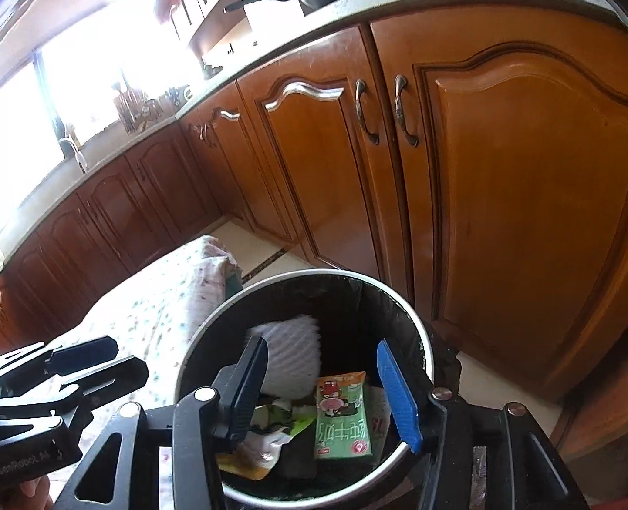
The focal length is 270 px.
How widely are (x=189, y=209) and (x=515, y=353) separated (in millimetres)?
1653

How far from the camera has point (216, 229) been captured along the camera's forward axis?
159.8 cm

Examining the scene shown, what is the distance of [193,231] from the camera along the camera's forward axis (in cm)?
154.2

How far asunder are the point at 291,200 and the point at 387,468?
2.462 feet

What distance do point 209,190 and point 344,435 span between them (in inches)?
62.29

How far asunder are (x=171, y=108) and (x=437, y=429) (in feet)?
6.66

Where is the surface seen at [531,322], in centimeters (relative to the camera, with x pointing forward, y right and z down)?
(34.6, 38.3, 11.1)

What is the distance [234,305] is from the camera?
24.5 centimetres

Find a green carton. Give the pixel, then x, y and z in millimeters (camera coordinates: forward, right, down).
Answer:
(342, 418), at (198, 24, 139)

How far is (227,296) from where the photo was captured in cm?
38.9

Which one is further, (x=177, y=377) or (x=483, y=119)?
(x=483, y=119)

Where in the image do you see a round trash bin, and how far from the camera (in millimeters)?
(417, 322), 173 millimeters

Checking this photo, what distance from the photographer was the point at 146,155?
1.21 metres

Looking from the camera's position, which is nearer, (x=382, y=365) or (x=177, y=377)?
(x=382, y=365)

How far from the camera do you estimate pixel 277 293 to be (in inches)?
10.10

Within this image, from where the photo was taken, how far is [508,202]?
29.0 cm

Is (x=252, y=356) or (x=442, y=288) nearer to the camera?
(x=252, y=356)

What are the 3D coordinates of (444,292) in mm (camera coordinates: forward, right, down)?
(510, 273, 75)

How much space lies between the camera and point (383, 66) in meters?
0.31
